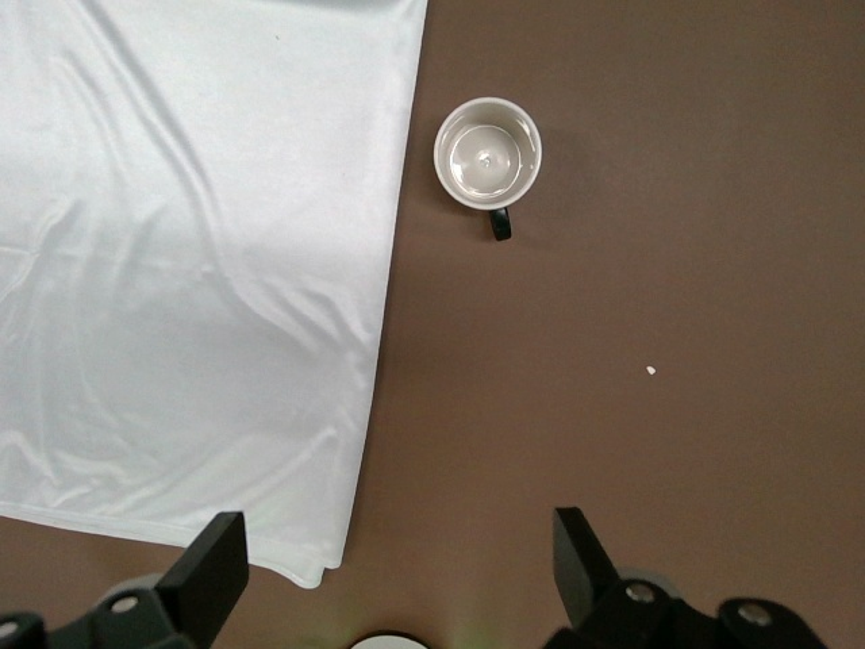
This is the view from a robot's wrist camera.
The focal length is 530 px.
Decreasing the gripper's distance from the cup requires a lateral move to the right.
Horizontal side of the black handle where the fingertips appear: left
